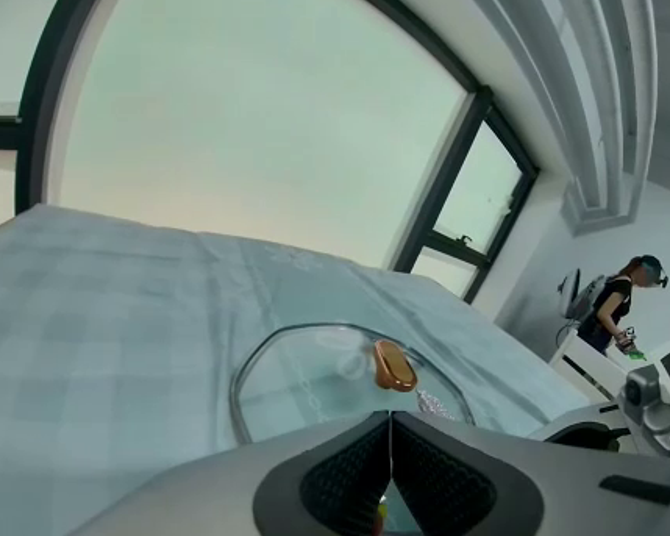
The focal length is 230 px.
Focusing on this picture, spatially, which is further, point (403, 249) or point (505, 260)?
point (505, 260)

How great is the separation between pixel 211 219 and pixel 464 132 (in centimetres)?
123.9

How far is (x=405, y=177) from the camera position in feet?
3.705

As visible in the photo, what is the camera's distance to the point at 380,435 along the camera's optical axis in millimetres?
87

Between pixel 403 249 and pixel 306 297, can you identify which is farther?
pixel 403 249

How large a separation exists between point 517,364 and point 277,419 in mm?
573

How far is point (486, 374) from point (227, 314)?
470 mm

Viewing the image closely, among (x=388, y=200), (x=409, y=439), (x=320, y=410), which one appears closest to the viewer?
(x=409, y=439)

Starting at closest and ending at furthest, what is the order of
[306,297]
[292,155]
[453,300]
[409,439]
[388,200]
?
[409,439]
[306,297]
[453,300]
[292,155]
[388,200]

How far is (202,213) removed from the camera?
877 millimetres

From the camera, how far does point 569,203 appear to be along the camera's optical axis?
1.312m

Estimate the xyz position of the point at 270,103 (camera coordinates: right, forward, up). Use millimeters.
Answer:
(-255, 802, 598)

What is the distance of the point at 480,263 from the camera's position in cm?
161.2

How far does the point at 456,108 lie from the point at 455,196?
1.618ft

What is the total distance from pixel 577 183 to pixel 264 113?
7.225 ft

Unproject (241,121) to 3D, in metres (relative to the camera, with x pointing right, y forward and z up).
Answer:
(-0.352, 0.794, 0.525)

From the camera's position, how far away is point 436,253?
54.72 inches

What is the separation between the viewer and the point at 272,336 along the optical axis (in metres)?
0.317

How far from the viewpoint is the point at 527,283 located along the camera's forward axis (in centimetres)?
151.7

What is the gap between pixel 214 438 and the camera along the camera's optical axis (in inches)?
6.56

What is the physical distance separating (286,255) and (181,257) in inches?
10.28

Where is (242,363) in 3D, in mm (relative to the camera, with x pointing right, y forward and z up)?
(-109, 258, -106)

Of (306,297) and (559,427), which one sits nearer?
(559,427)
